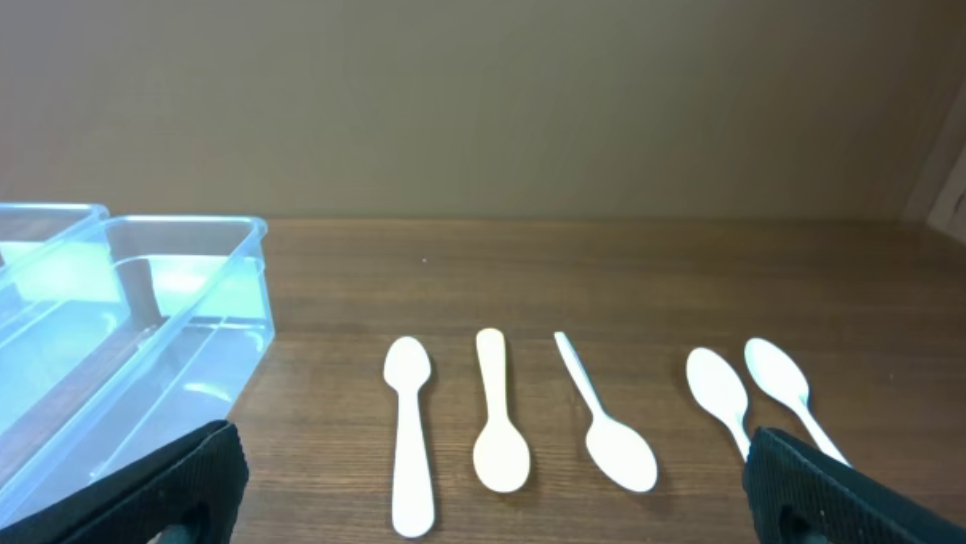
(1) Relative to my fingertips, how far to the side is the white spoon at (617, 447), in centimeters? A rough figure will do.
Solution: Right: 8 cm.
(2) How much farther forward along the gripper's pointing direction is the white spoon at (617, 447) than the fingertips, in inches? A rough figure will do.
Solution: Roughly 7 in.
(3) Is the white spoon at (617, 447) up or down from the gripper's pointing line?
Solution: Down.
